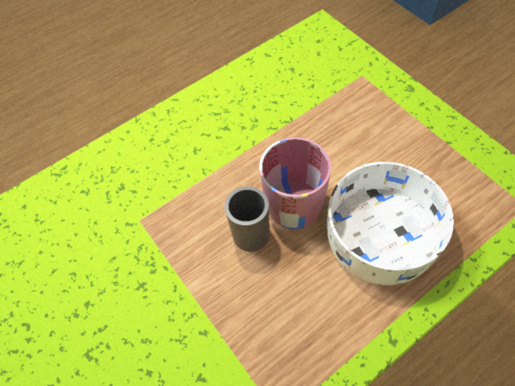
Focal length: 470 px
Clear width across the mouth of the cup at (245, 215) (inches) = 1.7
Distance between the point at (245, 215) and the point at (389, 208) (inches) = 7.7
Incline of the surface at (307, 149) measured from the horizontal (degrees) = 89
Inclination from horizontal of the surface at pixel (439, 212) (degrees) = 88
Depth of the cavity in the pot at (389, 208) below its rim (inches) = 2.3
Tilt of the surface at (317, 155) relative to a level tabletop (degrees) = 89
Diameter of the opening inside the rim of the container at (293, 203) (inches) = 3.1
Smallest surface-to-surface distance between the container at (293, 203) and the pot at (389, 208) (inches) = 0.3
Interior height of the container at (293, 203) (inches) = 3.5
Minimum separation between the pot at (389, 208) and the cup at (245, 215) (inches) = 2.8
